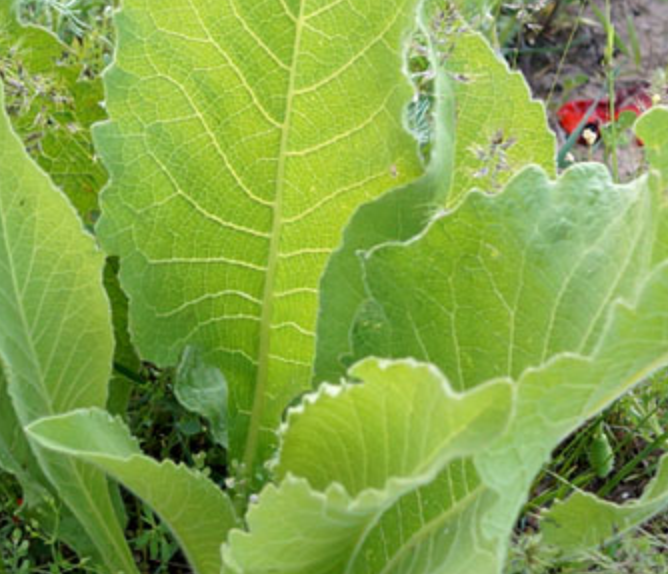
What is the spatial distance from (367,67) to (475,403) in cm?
57

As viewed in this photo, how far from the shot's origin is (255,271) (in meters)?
2.02

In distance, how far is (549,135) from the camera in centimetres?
205

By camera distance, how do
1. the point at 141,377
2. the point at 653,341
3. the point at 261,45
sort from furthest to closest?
1. the point at 141,377
2. the point at 261,45
3. the point at 653,341

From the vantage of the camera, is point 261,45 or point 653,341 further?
point 261,45

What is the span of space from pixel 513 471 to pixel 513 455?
14 mm

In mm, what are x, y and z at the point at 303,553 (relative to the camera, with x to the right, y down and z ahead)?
(-29, 249, 1653)

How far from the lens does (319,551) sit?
1.67 meters

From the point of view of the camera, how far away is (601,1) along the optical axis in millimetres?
3057

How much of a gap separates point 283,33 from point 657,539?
663 mm

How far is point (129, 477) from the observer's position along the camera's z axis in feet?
5.65

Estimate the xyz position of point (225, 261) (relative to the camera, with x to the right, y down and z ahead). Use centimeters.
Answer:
(-12, -3, 200)

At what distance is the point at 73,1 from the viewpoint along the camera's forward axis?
241 centimetres

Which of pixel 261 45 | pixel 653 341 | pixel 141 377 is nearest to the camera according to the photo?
pixel 653 341

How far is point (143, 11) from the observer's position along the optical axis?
1.84m

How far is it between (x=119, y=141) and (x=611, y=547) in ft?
2.35

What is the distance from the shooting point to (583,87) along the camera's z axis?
9.63ft

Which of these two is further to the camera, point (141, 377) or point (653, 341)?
point (141, 377)

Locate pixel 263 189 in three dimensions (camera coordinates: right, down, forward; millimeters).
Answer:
(-79, -109, 1961)

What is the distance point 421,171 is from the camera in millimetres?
1927

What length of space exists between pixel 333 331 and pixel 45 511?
432mm

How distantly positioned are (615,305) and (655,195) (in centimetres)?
18
